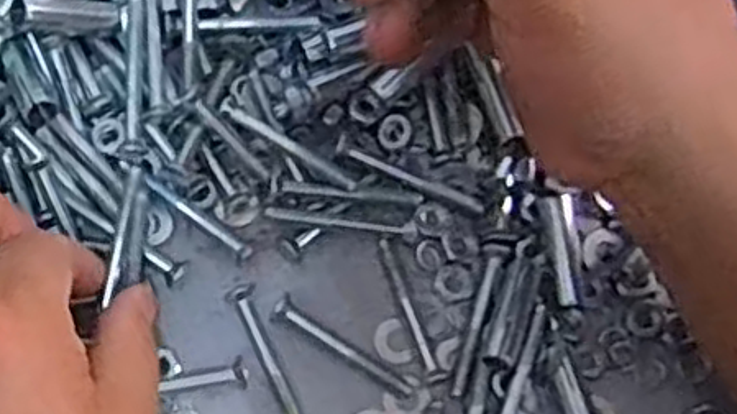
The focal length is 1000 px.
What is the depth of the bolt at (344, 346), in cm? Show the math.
Endpoints: (277, 305), (413, 395)
Actual span ≈ 5.8 cm
Span in pixels = √((413 − 277)² + (395 − 305)²) = 163 px
Depth = focal length × actual span ÷ span in pixels = 1000 × 5.8 ÷ 163 = 35.6 cm
